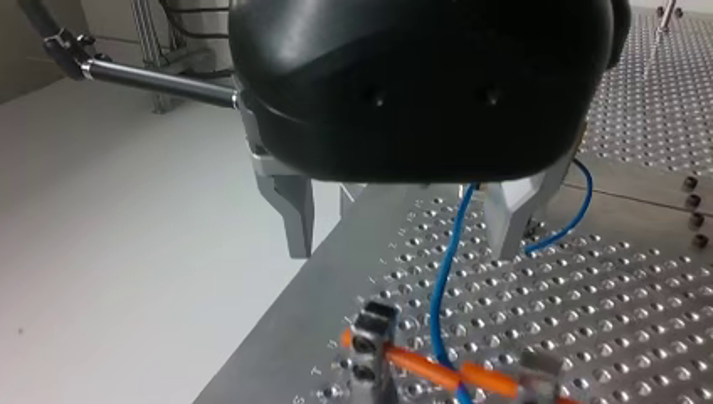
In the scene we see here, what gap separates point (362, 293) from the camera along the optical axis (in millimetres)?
328

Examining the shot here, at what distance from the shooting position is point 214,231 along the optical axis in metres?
1.506

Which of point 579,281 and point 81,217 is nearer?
point 579,281

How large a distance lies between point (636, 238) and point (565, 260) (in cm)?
6.7

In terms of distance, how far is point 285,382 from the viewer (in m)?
0.271

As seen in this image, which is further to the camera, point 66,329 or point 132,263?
point 132,263

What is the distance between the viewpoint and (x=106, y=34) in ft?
8.162

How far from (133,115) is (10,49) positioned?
2.155 feet

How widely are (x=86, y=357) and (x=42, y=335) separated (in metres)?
0.140

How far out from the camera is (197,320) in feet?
4.017

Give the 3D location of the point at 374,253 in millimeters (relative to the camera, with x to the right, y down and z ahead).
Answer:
(8, 25, 363)

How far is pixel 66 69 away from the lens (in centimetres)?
73.5

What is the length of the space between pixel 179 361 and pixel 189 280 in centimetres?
26.2

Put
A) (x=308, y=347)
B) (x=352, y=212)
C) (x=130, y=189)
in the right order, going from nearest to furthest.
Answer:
(x=308, y=347) < (x=352, y=212) < (x=130, y=189)

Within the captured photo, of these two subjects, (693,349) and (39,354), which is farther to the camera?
(39,354)

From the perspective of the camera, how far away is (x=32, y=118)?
83.39 inches

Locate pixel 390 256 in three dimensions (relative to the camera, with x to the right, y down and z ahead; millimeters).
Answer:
(20, 27, 359)

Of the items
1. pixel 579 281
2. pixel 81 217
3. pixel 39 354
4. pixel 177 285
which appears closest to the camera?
pixel 579 281

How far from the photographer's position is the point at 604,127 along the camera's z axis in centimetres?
53.7

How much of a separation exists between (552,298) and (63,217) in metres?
1.604

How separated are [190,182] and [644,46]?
1.391 m

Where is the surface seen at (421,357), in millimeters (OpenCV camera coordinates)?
(10, 23, 85)

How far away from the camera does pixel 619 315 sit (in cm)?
31.6
